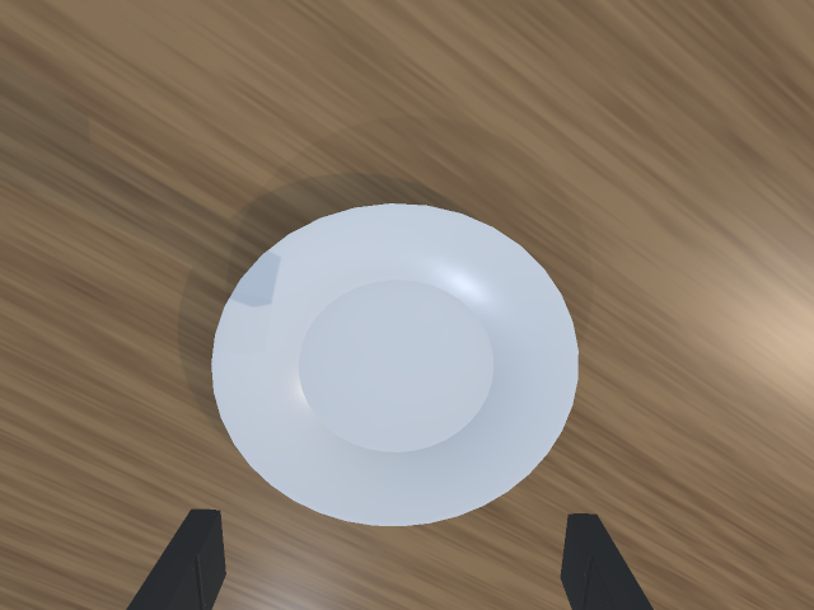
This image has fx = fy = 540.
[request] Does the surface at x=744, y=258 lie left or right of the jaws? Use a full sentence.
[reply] The lateral correction needed for the surface at x=744, y=258 is to the right.
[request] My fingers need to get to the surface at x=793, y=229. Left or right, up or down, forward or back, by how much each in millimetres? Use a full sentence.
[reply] From the current fingertip position, the surface at x=793, y=229 is reached by moving 160 millimetres to the right, 70 millimetres up and 96 millimetres forward.
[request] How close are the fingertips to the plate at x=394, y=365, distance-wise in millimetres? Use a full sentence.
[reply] The distance from the fingertips to the plate at x=394, y=365 is 94 millimetres.
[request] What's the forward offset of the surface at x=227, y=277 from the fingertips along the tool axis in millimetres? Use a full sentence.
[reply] Counting only the direction the gripper points, the surface at x=227, y=277 is ahead of the jaw tips by 92 millimetres.
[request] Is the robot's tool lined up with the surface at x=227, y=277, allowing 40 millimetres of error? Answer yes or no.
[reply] No
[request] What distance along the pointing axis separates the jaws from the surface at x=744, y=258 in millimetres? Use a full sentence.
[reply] The forward distance from the fingertips along the tool axis to the surface at x=744, y=258 is 96 millimetres.
